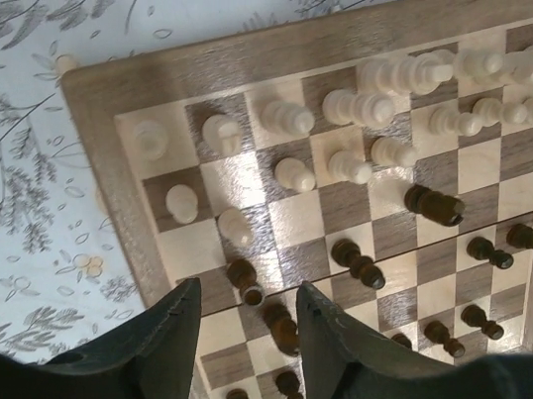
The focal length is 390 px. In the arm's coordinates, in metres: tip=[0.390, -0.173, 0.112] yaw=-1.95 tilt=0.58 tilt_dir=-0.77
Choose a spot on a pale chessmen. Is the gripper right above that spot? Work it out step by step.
Pale chessmen: at (346, 106)
Where the gripper would land: (218, 234)
Offset right in the picture ≈ 0.060 m
Offset up in the picture ≈ 0.067 m
Picture right, in the arm's axes = (cos(yaw), sin(yaw)) = (cos(-1.95), sin(-1.95)) = (-0.370, -0.929)
Picture up, in the arm's axes = (-sin(yaw), cos(yaw)) = (0.929, -0.370)
Move = offset right · picture right + offset up · picture up = 0.060 · (-0.370, -0.929) + 0.067 · (0.929, -0.370) = (0.040, -0.081) m
Target = tip + move = (0.390, -0.173) + (0.040, -0.081) = (0.430, -0.254) m
Length of the move = √(0.040² + (-0.081)²) = 0.090 m
Lined up (within 0.02 m)? 0.090 ≥ 0.02, so no
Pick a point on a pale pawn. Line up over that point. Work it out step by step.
Pale pawn: at (293, 175)
Where the gripper would land: (218, 234)
Offset right in the picture ≈ 0.036 m
Offset up in the picture ≈ 0.034 m
Picture right, in the arm's axes = (cos(yaw), sin(yaw)) = (cos(-1.95), sin(-1.95)) = (-0.370, -0.929)
Picture up, in the arm's axes = (-sin(yaw), cos(yaw)) = (0.929, -0.370)
Move = offset right · picture right + offset up · picture up = 0.036 · (-0.370, -0.929) + 0.034 · (0.929, -0.370) = (0.018, -0.046) m
Target = tip + move = (0.390, -0.173) + (0.018, -0.046) = (0.408, -0.219) m
Length of the move = √(0.018² + (-0.046)²) = 0.049 m
Lined up already (within 0.02 m)? 0.049 ≥ 0.02, so no
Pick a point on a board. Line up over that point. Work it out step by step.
Board: at (506, 170)
Where the gripper would land: (218, 234)
Offset right in the picture ≈ 0.188 m
Offset up in the picture ≈ 0.030 m
Picture right, in the arm's axes = (cos(yaw), sin(yaw)) = (cos(-1.95), sin(-1.95)) = (-0.370, -0.929)
Picture up, in the arm's axes = (-sin(yaw), cos(yaw)) = (0.929, -0.370)
Move = offset right · picture right + offset up · picture up = 0.188 · (-0.370, -0.929) + 0.030 · (0.929, -0.370) = (-0.042, -0.186) m
Target = tip + move = (0.390, -0.173) + (-0.042, -0.186) = (0.348, -0.359) m
Length of the move = √((-0.042)² + (-0.186)²) = 0.191 m
Lined up already (within 0.02 m)? 0.191 ≥ 0.02, so no
